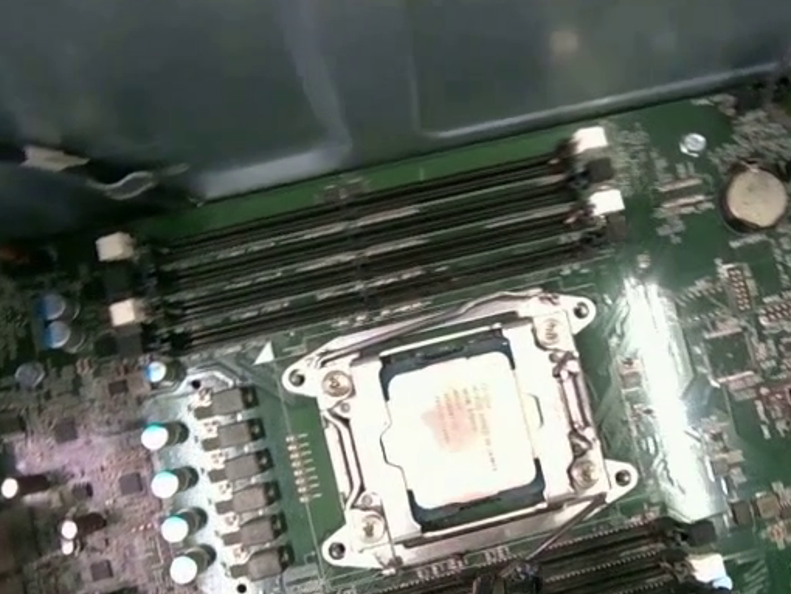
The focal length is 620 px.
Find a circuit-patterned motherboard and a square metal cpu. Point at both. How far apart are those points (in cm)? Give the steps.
Circuit-patterned motherboard: pixel (278, 411), depth ≈ 19.8 cm
Square metal cpu: pixel (461, 435), depth ≈ 19.2 cm
Offset across the image ≈ 5.9 cm
Depth offset = 19.8 - 19.2 = 0.6 cm
Total distance = √(offset across the image² + depth offset²) = √(5.9² + 0.6²) = 5.9 cm
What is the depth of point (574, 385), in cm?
19.7
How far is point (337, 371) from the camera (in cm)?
19.4
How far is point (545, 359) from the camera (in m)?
0.196
